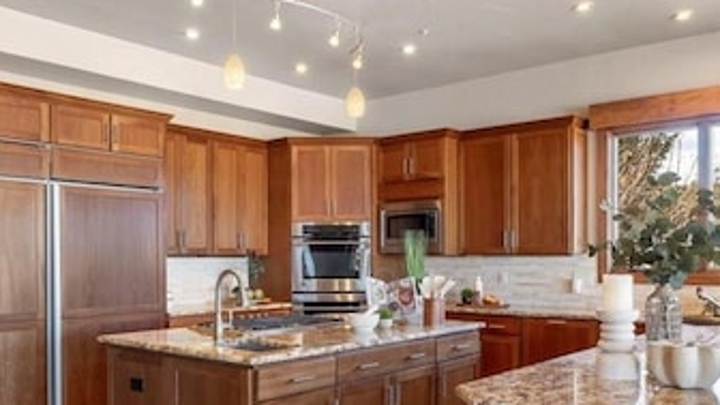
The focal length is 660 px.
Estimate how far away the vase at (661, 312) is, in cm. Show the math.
Endpoints: (663, 284), (663, 340)
Actual size ≈ 20.4 cm
Size in the image = 340 − 284 = 56 px
Depth = focal length × actual size ÷ size in the image = 660 × 20.4 ÷ 56 = 240.4 cm
